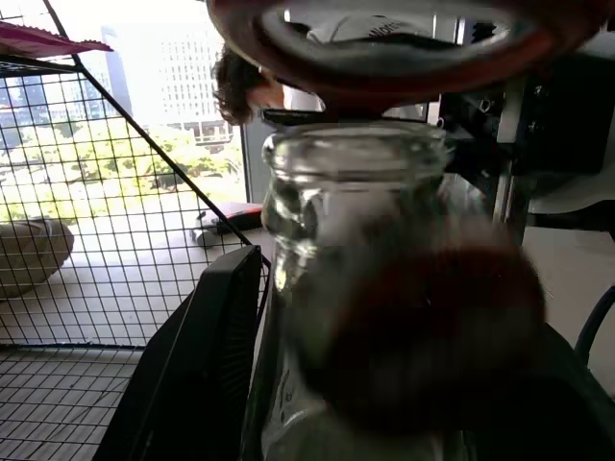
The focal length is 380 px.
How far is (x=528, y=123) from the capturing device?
0.350ft

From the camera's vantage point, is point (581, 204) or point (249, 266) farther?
point (581, 204)

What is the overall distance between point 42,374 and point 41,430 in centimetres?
5.9

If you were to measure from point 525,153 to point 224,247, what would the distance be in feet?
1.344

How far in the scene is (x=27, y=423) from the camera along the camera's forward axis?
219 mm

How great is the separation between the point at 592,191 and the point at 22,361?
35.2cm

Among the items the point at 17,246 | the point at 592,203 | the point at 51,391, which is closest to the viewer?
the point at 592,203

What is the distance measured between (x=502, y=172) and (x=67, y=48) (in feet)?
0.671

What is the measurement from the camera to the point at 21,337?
11.95 inches

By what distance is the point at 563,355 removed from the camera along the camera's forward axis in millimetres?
66

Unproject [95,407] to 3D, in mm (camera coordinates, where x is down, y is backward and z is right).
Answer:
(108, -229, -127)

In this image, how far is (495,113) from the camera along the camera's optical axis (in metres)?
0.117

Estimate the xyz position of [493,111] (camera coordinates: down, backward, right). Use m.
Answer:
(-0.036, -0.116, 0.057)

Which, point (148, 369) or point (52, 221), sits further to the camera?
point (52, 221)

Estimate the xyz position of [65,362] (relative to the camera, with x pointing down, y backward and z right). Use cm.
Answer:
(9.5, -27.2, -17.2)

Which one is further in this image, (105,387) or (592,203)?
(105,387)

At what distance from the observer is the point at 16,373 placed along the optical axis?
0.865 feet

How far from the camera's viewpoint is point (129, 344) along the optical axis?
0.288m

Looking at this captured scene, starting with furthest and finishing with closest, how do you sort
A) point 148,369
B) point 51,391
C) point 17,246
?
point 17,246 > point 51,391 > point 148,369

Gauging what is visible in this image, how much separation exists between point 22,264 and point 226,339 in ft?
1.339

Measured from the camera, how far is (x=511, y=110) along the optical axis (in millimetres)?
109

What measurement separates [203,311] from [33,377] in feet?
0.869

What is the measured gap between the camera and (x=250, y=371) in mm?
73
